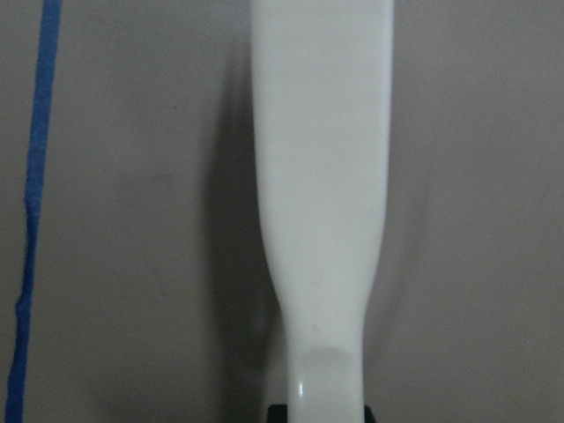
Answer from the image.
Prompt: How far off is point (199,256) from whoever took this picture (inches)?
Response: Looks like 9.7 inches.

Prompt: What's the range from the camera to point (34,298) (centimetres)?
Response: Approximately 24.1 centimetres.

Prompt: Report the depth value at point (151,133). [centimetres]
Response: Roughly 23.6 centimetres from the viewpoint.

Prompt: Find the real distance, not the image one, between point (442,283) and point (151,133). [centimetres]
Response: 20.3 centimetres

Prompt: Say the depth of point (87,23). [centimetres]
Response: Looks like 22.6 centimetres.

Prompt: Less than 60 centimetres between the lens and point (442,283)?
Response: Yes

